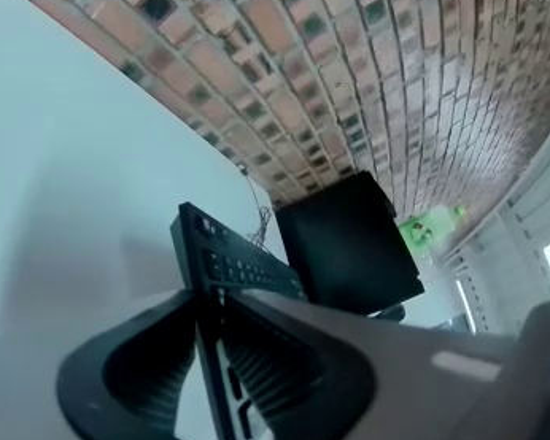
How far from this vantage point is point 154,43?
10.78 inches

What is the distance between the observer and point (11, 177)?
0.392 ft

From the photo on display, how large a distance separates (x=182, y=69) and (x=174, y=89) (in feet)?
0.145

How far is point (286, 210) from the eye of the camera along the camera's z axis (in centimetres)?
86.3

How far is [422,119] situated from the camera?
66.4 centimetres

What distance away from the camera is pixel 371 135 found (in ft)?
2.166

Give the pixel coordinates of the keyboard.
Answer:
(228, 258)

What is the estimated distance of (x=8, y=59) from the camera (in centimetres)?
11.3

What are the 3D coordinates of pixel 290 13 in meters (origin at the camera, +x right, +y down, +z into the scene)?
(0.045, -0.320, 0.305)

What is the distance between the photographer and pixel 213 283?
0.115 meters

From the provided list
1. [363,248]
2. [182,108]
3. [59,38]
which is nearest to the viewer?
[59,38]

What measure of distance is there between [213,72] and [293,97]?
0.587 feet

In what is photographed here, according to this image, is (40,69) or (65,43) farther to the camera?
(65,43)

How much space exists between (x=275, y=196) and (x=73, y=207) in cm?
66.2

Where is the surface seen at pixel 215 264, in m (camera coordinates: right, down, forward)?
(-0.029, 0.023, 0.121)

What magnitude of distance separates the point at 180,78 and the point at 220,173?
0.712 ft

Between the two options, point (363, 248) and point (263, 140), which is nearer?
point (263, 140)

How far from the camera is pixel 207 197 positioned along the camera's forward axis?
1.362 ft
